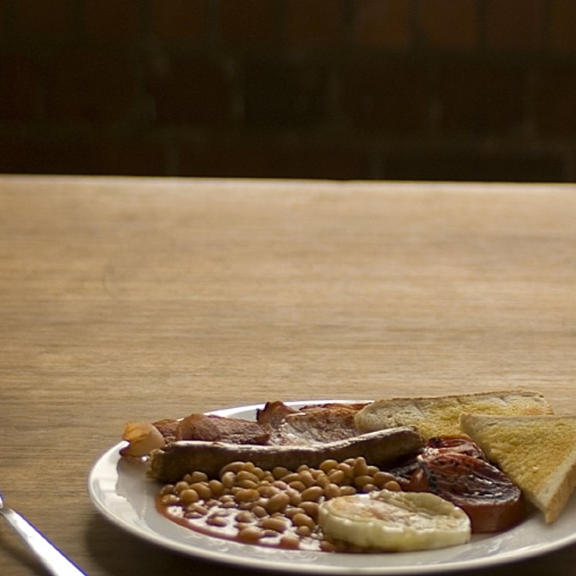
Question: What's the distance between the point at <75, 290> and the toast slice at <448, 411> in millimetres? Return JSON.
Answer: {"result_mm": 370}

Question: farther from camera: the point at <75, 290> or the sausage? Return JSON.
Answer: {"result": "point at <75, 290>"}

Question: Tell me: the toast slice at <448, 411> or the point at <377, 307>, which is nearer the camera? Return JSON.
Answer: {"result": "toast slice at <448, 411>"}

Question: Tell me: the triangular toast at <545, 450> or the point at <139, 320>, which is nearer the camera? Return JSON.
Answer: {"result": "triangular toast at <545, 450>"}

Question: At what distance from the camera does the point at <158, 328> appear in millimetres? Return JSON.
Answer: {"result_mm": 1190}

